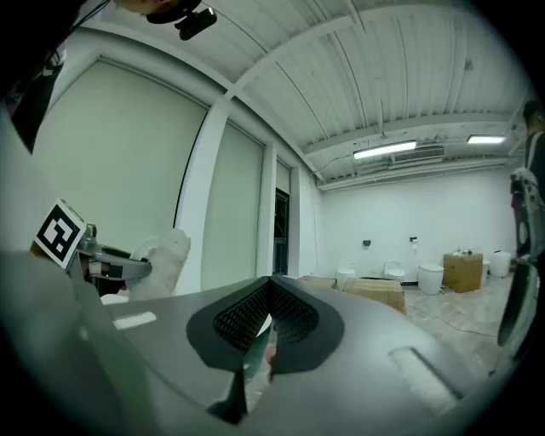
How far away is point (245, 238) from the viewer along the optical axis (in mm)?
1494

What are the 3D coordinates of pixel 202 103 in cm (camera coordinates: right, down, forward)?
(-78.4, -129.9, 109.9)

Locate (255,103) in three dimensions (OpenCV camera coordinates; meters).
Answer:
(-0.177, -1.382, 1.281)

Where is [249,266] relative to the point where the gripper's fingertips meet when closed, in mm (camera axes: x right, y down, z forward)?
(-249, 562, 1376)

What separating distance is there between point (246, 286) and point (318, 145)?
247.9 centimetres

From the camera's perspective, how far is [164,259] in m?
0.160

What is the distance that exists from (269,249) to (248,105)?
1.798m

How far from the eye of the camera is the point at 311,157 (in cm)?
238.0

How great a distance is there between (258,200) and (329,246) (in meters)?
2.211

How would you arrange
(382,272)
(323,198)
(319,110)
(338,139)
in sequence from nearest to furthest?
(319,110) → (338,139) → (382,272) → (323,198)

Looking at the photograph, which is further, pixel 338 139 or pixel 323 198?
pixel 323 198

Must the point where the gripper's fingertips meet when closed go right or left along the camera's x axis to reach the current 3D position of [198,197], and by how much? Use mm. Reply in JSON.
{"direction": "left", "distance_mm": 571}

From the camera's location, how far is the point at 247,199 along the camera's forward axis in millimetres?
1564

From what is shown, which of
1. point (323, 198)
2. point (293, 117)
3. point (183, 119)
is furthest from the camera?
point (323, 198)

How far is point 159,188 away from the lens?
2.812 ft

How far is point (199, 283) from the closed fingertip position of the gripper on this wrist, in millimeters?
1074

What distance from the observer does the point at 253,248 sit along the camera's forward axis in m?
1.566

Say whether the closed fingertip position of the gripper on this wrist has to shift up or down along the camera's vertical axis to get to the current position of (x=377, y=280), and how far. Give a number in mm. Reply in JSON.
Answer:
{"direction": "down", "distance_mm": 559}

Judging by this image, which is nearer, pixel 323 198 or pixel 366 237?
pixel 366 237

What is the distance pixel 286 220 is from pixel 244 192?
1.048 meters

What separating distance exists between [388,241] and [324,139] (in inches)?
95.98

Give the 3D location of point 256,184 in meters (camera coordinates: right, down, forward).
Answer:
(-0.184, -0.428, 1.708)

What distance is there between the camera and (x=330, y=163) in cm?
252.8

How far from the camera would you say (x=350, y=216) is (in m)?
2.756

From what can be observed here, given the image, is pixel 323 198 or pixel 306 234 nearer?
pixel 306 234

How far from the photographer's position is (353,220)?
8.825 ft

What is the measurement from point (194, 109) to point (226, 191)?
102.6 cm
